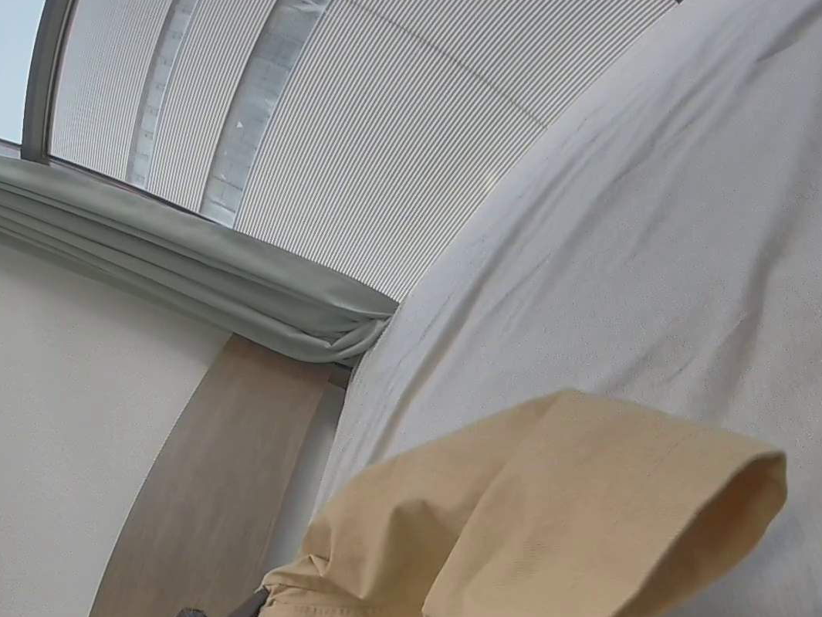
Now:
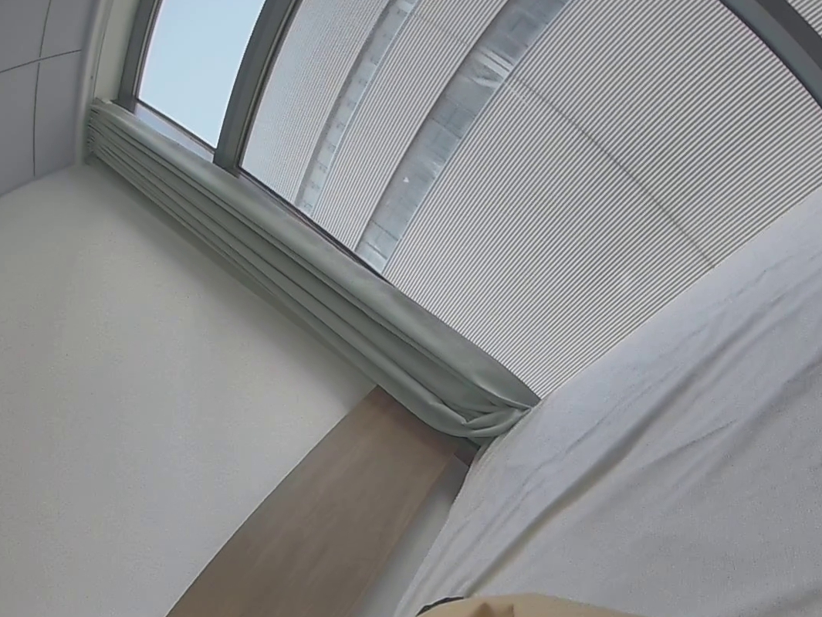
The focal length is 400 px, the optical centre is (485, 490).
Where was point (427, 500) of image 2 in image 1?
[311, 433]
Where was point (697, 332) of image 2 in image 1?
[526, 190]
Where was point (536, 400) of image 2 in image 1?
[395, 305]
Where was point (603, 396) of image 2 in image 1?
[450, 278]
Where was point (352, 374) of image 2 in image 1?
[206, 329]
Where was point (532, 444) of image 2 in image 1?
[396, 346]
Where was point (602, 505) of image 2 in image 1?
[449, 372]
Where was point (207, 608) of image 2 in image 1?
[121, 603]
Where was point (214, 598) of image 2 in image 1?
[126, 591]
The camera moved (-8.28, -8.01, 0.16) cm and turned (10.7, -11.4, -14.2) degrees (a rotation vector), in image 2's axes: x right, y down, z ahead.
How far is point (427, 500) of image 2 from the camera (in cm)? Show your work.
Same point in image 1: (311, 433)
Lens distortion: too large to triangulate
Depth by eye ≈ 143.7 cm
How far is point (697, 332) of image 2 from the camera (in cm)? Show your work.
Same point in image 1: (526, 190)
Lens distortion: too large to triangulate
Depth by eye ≈ 70.5 cm
